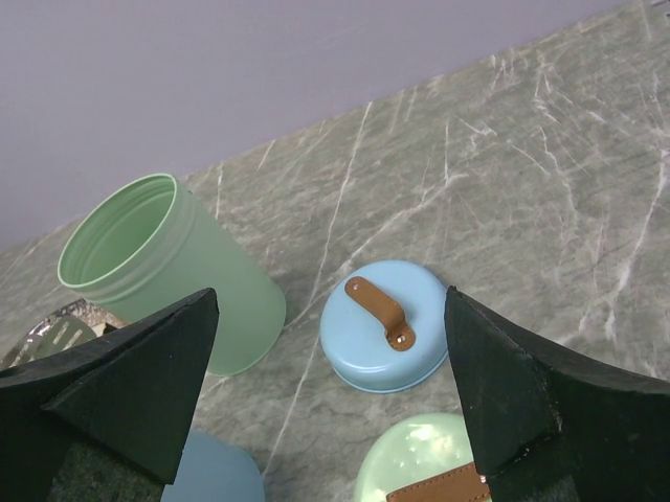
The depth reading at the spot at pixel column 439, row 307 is twelve inches.
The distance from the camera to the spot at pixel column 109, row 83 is twenty-one inches.
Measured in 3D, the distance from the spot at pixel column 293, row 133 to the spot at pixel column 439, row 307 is fifteen inches.
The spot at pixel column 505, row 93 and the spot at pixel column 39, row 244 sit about thirty-one inches from each other.
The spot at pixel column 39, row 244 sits twenty-eight inches from the camera.
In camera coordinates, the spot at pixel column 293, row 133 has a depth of twenty-three inches.
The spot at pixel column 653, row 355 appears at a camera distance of ten inches.
